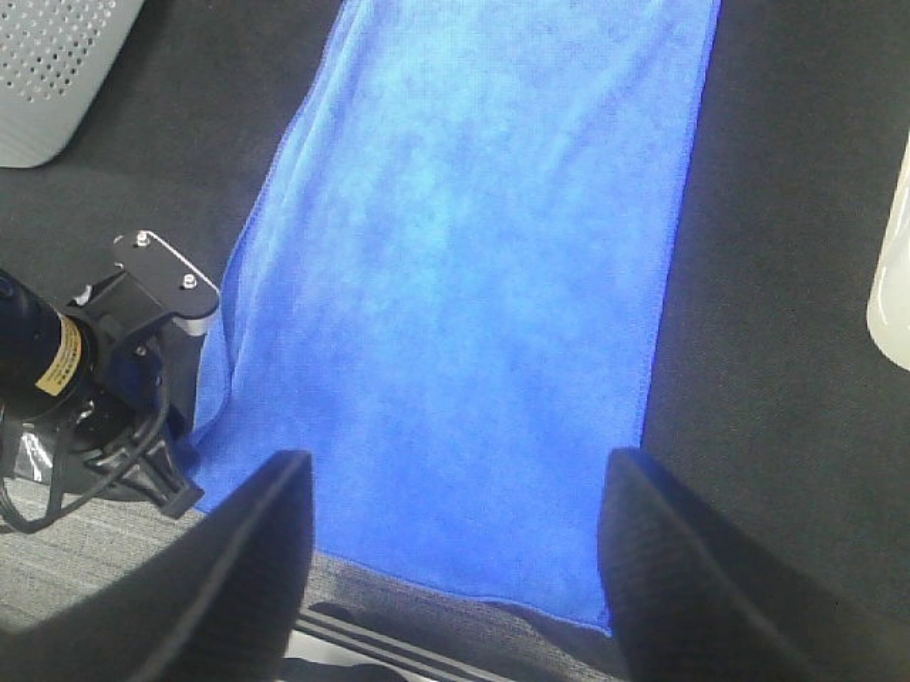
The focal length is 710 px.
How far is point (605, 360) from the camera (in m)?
0.447
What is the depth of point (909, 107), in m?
0.444
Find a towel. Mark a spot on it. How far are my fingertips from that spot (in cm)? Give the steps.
Where the fingertips would meet: pixel (456, 501), depth ≈ 12.0 cm
Towel: pixel (447, 273), depth ≈ 49.0 cm
Ahead = object depth − fingertip depth = 49.0 − 12.0 = 37.0 cm
Right of the fingertips ≈ -0.6 cm
Down from the fingertips ≈ -6.1 cm
Distance = √(ahead² + right² + down²) = √(37.0² + (-0.6)² + (-6.1)²) = 37.5 cm
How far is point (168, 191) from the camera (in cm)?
57.7
